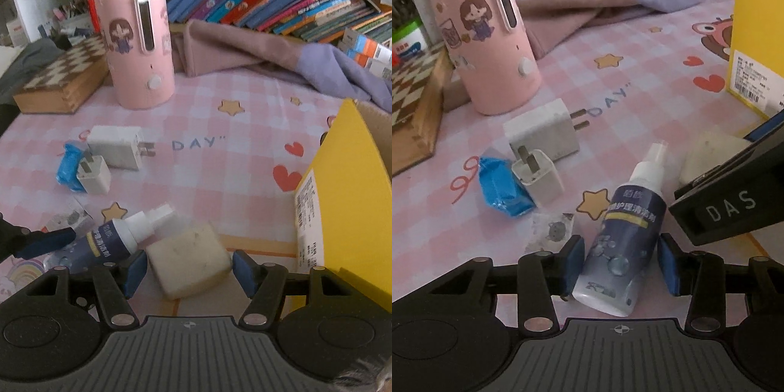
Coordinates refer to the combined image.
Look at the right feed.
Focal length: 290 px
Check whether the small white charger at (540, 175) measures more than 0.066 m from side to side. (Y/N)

N.

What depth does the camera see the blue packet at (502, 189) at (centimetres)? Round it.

The blue packet at (502, 189) sits about 18 cm away.

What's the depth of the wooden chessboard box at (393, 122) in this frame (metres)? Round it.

It's 0.23 m away.

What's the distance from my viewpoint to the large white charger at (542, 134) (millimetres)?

Looks like 207 mm.

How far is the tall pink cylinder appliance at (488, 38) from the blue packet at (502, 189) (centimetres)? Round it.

15 cm or so.

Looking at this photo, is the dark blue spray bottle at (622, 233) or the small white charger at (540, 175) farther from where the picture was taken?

The more distant is the small white charger.

